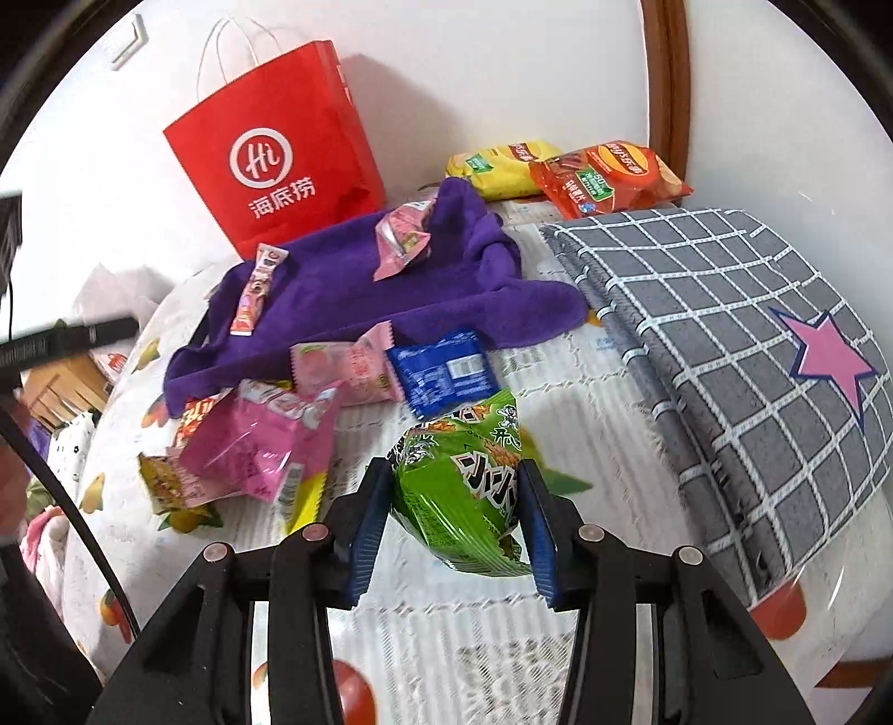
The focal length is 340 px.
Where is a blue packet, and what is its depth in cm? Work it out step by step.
Location: (444, 371)
Endpoints: (402, 387), (486, 355)
Apparent size = sqrt((486 - 402)^2 + (387 - 355)^2) = 90 px
Actual size ≈ 5.7 cm
Depth = focal length * actual size / apparent size = 340 * 5.7 / 90 = 21.5 cm
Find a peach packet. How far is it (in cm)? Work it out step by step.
Location: (346, 371)
Endpoints: (339, 341), (352, 405)
Apparent size = sqrt((352 - 339)^2 + (405 - 341)^2) = 65 px
Actual size ≈ 4.4 cm
Depth = focal length * actual size / apparent size = 340 * 4.4 / 65 = 23.0 cm
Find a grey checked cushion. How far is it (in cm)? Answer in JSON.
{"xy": [743, 346], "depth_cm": 16.3}
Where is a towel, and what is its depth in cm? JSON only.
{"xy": [346, 290], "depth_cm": 32.2}
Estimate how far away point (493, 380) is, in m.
0.22
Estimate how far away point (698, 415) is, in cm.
14.6
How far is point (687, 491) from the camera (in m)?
0.14
